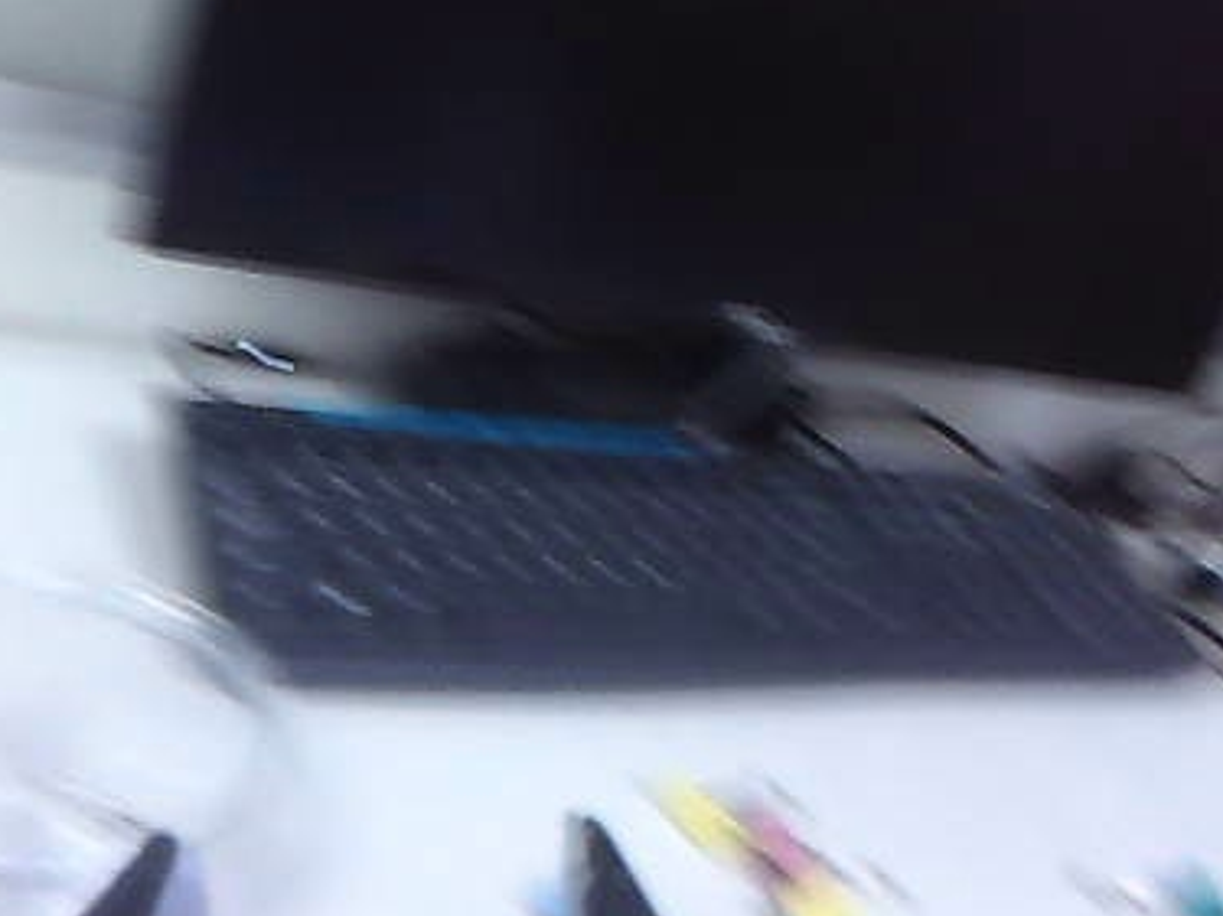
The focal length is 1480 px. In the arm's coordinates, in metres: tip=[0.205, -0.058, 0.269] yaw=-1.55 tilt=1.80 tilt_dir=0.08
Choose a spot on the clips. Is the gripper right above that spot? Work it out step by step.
Clips: at (797, 878)
Where the gripper would land: below the picture
Error right in the picture ≈ 0.149 m
Error up in the picture ≈ 0.298 m
Picture right, in the arm's axes = (cos(yaw), sin(yaw)) = (cos(-1.55), sin(-1.55)) = (0.021, -1.000)
Picture up, in the arm's axes = (-sin(yaw), cos(yaw)) = (1.000, 0.021)
Move = error right * picture right + error up * picture up = 0.149 * (0.021, -1.000) + 0.298 * (1.000, 0.021) = (0.301, -0.143) m
Goal = tip + move = (0.205, -0.058) + (0.301, -0.143) = (0.506, -0.201) m
Distance to move = sqrt(0.301^2 + (-0.143)^2) = 0.333 m
Lined up (within 0.02 m)? 0.333 >= 0.02, so no
